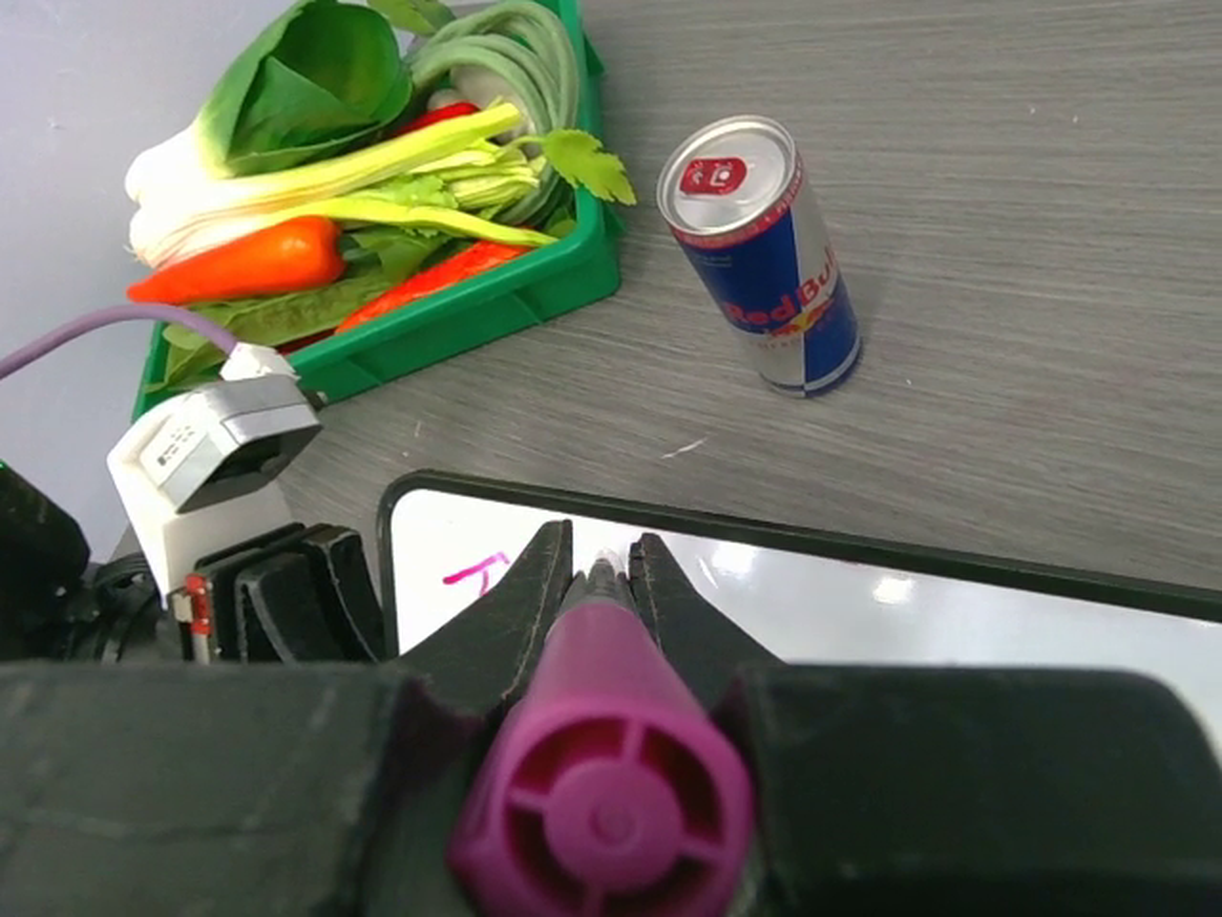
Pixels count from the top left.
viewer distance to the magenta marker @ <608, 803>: 48 millimetres
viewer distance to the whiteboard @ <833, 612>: 184 millimetres
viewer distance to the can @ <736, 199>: 254 millimetres
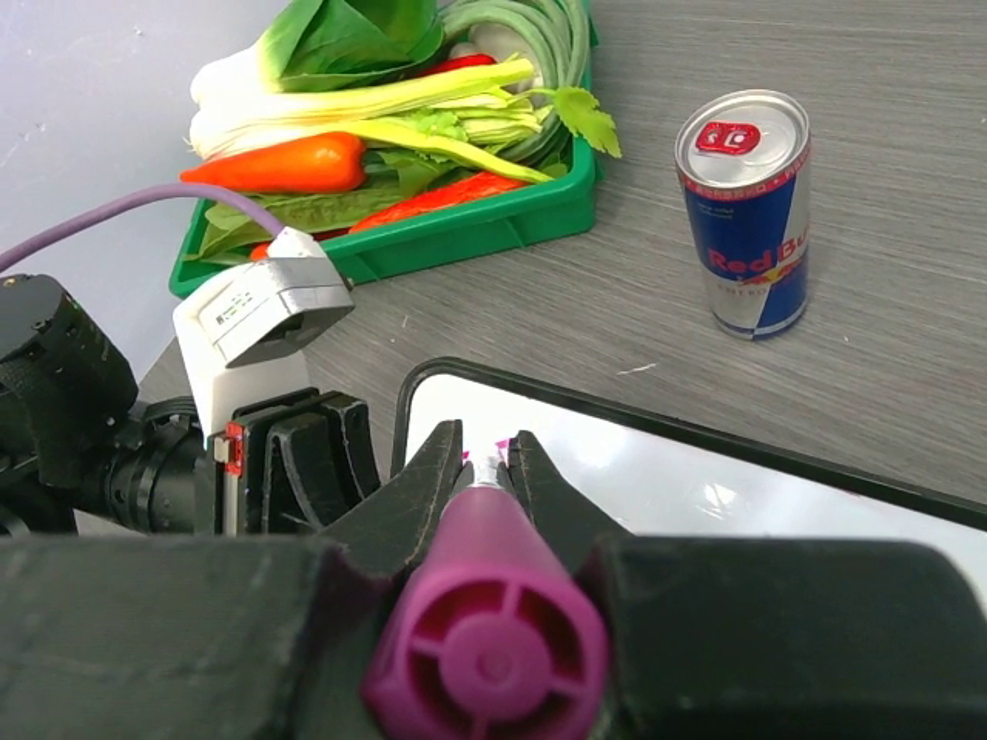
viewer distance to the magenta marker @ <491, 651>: 48 millimetres
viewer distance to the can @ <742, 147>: 236 millimetres
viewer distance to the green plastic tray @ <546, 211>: 390 millimetres
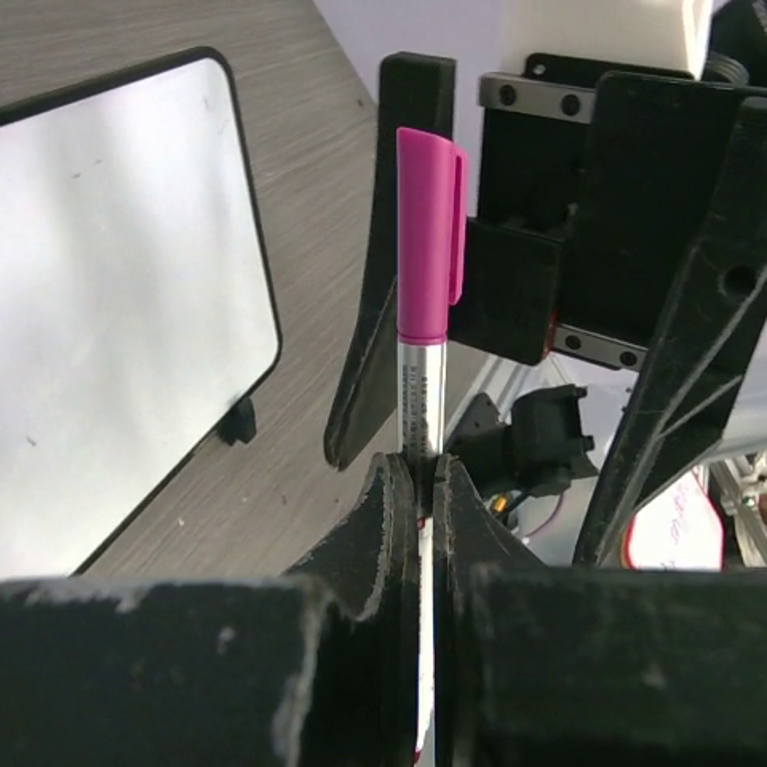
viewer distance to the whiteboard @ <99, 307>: 290 millimetres
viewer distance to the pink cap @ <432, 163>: 123 millimetres
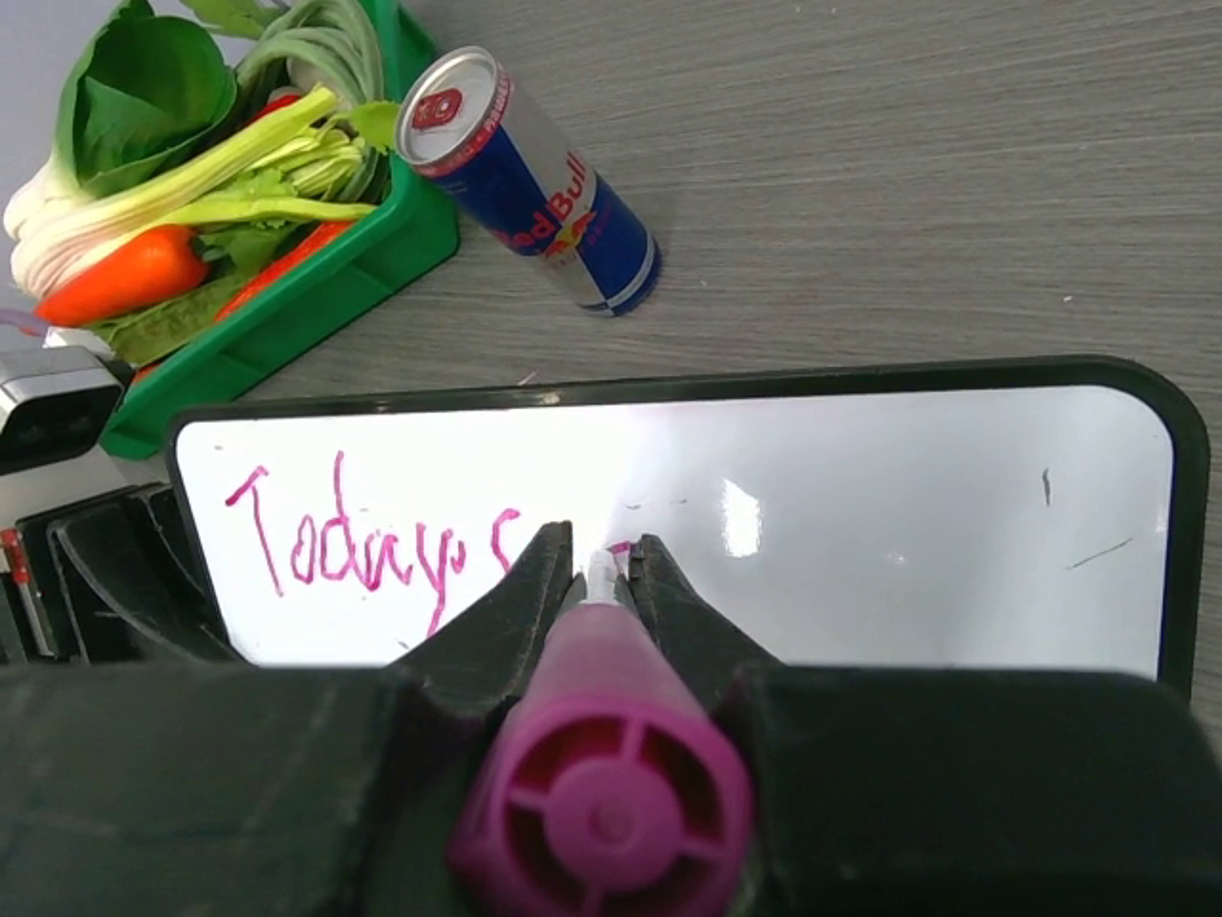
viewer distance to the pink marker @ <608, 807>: 48 millimetres
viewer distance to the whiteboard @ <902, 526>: 164 millimetres
